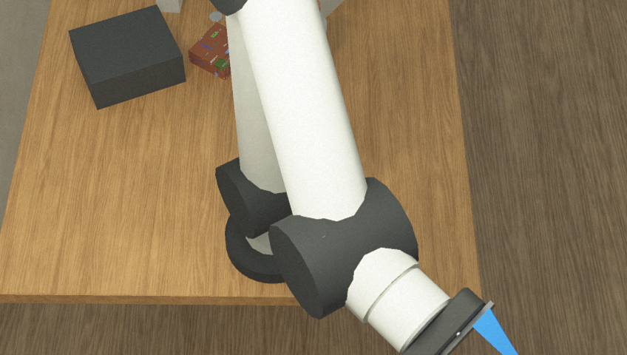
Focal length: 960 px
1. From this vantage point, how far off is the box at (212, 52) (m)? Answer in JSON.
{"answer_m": 1.58}
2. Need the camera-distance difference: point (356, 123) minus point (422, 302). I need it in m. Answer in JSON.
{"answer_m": 0.62}
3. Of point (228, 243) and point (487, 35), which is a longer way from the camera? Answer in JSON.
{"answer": "point (487, 35)"}
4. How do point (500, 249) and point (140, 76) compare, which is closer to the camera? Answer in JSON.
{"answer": "point (140, 76)"}
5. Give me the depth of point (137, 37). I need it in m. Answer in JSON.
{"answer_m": 1.55}
